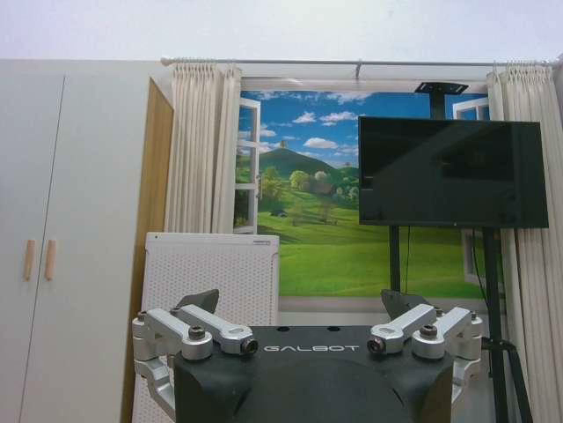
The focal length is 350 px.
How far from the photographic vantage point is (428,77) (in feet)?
6.880

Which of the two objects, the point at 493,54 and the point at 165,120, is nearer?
the point at 165,120

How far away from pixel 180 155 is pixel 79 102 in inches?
20.58

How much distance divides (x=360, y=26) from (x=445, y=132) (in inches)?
36.73

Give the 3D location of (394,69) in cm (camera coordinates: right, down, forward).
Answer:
(68.4, -89.3, 210.4)

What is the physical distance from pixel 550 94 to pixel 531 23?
1.891 ft

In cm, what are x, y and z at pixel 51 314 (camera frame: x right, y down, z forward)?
(-95.5, 40.7, 142.3)

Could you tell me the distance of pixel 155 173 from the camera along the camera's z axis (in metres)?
1.681

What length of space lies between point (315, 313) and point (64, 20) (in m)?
2.403

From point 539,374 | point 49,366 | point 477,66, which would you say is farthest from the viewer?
point 477,66

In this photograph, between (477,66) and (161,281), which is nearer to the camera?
(161,281)

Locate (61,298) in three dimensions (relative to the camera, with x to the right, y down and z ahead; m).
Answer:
(-0.921, 0.343, 1.433)

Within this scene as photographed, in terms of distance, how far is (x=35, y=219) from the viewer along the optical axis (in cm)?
148.0

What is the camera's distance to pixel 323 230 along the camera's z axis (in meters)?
1.962

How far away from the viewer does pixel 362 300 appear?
1900mm

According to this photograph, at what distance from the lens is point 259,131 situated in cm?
206.0

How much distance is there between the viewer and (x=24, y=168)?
59.57 inches

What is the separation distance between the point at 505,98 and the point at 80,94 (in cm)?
222.0

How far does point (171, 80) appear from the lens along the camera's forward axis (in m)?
2.102

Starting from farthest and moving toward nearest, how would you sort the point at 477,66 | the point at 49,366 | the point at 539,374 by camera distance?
the point at 477,66 > the point at 539,374 > the point at 49,366

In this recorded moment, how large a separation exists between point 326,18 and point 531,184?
1532mm

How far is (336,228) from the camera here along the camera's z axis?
1963mm

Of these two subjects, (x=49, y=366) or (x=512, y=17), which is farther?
(x=512, y=17)
